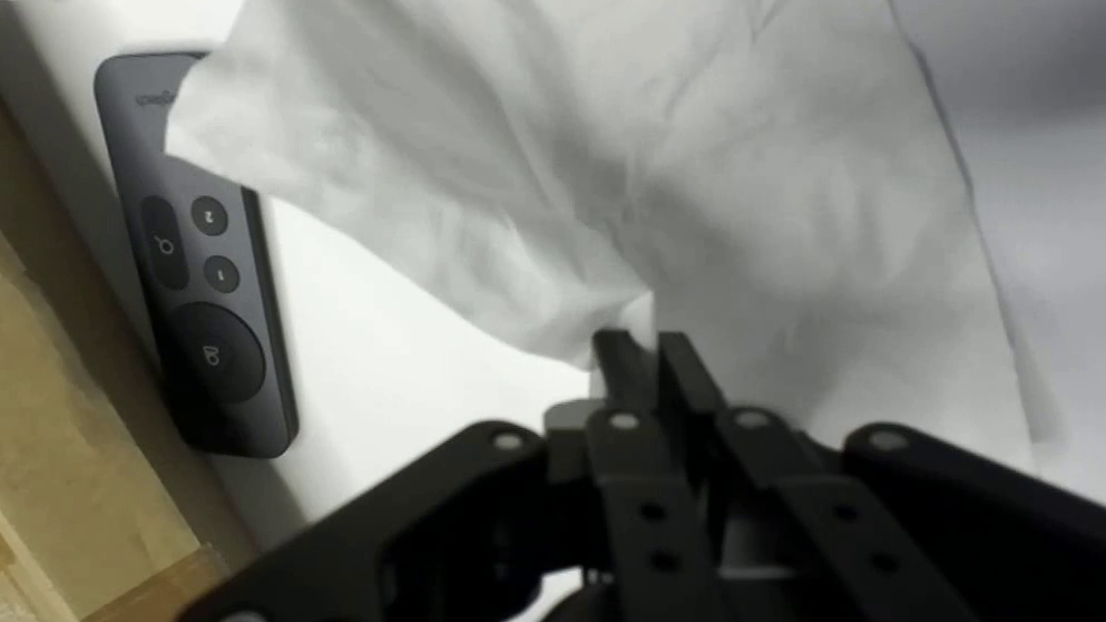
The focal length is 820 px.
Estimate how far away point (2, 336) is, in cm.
23.1
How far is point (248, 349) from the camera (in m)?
0.273
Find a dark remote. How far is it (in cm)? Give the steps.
Location: (198, 259)
Edges: (152, 52), (252, 456)
Apparent size = sqrt((252 - 152)^2 + (456 - 52)^2) = 416 px
Physical size: about 13.9 cm
Depth = focal length * physical size / apparent size = 820 * 13.9 / 416 = 27.4 cm
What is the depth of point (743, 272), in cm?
20.1
